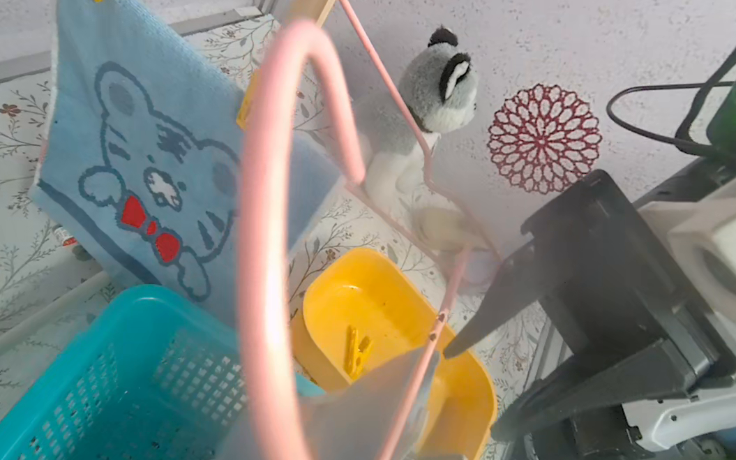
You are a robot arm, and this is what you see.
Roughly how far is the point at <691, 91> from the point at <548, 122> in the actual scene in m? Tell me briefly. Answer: Somewhere around 0.184 m.
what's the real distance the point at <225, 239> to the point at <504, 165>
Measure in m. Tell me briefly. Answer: Straight line: 0.568 m.
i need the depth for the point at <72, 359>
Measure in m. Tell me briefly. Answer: It's roughly 0.324 m from the lens.
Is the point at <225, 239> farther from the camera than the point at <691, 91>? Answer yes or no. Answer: No
